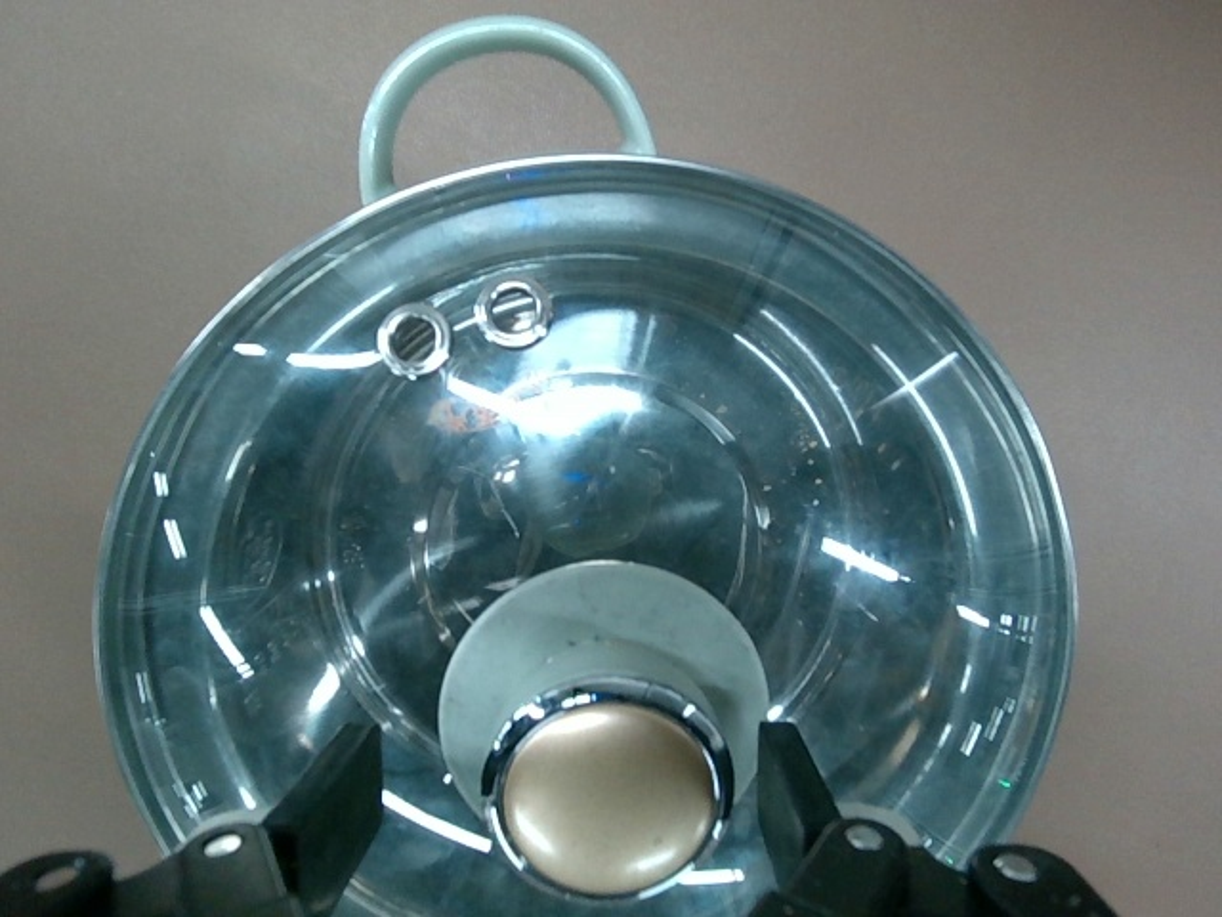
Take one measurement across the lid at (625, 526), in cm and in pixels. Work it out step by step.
True size ≈ 23.3 cm
Edges: (97, 602), (1048, 466)
Size in the image = √((1048 - 97)² + (602 - 466)²) = 961 px
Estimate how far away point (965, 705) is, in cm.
20.0
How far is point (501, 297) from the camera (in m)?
0.180
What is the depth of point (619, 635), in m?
0.147
